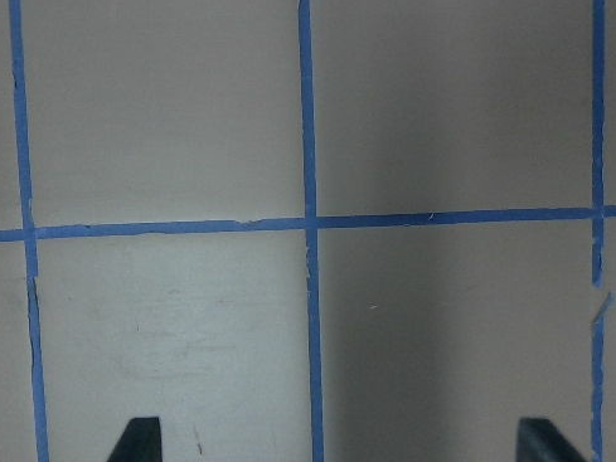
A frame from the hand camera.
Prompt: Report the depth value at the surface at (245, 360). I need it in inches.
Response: 19.8 inches.

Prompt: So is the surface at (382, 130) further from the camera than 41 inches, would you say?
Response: No.

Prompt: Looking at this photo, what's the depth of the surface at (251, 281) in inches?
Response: 19.6 inches.

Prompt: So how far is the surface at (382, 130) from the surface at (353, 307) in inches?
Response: 6.0 inches.

